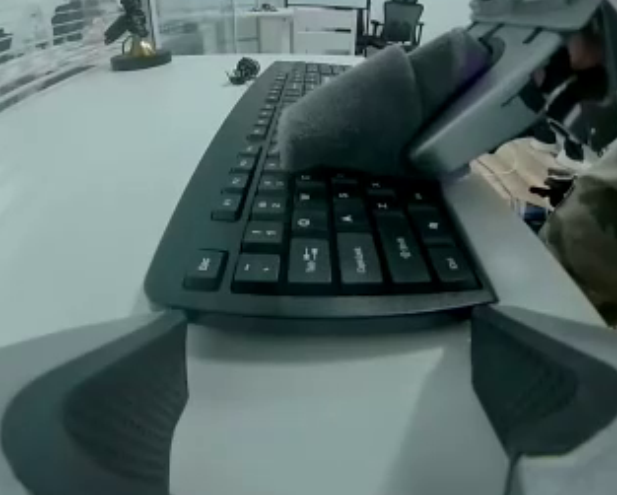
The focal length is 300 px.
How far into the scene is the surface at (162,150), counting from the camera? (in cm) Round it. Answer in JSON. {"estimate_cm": 23}
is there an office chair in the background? yes, there's an office chair at the back of the room.
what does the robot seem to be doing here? it looks like it's wiping or dusting a keyboard with a soft grey pad.
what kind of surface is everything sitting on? a white desk or table
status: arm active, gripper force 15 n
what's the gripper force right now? the gripper force is 15 n.
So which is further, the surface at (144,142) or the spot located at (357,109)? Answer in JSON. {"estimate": "surface at (144,142)"}
